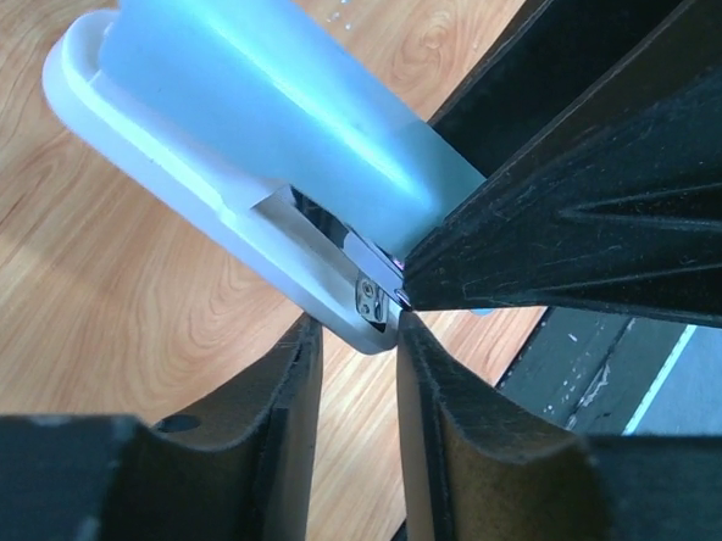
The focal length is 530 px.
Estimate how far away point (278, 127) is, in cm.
9.0
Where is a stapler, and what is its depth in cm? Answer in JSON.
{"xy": [207, 88], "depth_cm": 8.6}
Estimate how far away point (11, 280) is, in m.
0.203
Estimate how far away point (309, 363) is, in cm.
10.4
